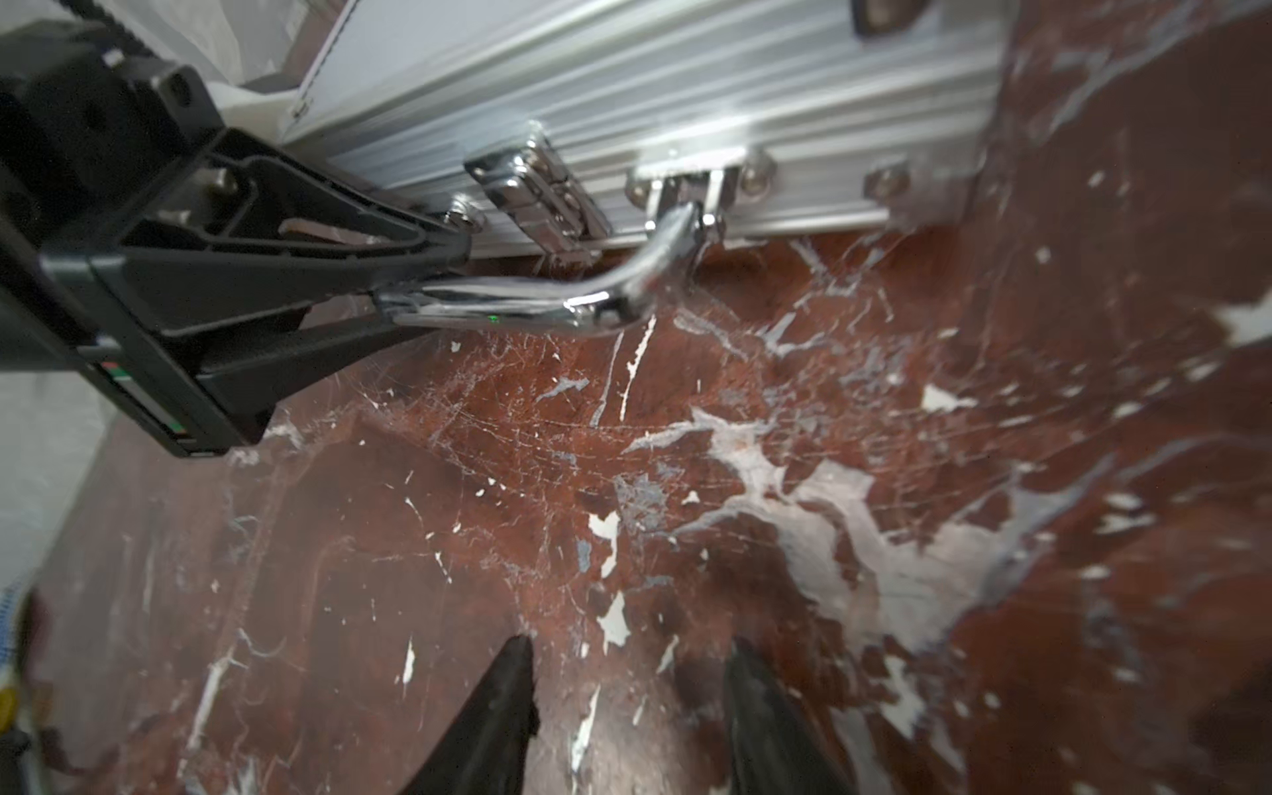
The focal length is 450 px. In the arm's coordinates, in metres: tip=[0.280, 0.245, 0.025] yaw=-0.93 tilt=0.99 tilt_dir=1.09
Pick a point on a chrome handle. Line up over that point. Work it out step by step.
Chrome handle: pixel (598, 305)
Where the gripper would land: (672, 645)
Gap right in the picture ~ 0.010 m, ignoring height (the point only appears left of the landing spot because of the viewpoint)
Gap up in the picture ~ 0.064 m
Picture right, in the arm's axes = (cos(yaw), sin(yaw)) = (cos(-0.93), sin(-0.93)) = (0.598, -0.802)
Picture up, in the arm's axes = (-sin(yaw), cos(yaw)) = (0.802, 0.598)
Move = gap right * picture right + gap up * picture up = 0.010 * (0.598, -0.802) + 0.064 * (0.802, 0.598) = (0.057, 0.030) m
Target = tip + move = (0.280, 0.245) + (0.057, 0.030) = (0.337, 0.275) m
Distance to move = sqrt(0.057**2 + 0.030**2) = 0.064 m
Lined up before moving (within 0.02 m)? 0.064 >= 0.02, so no
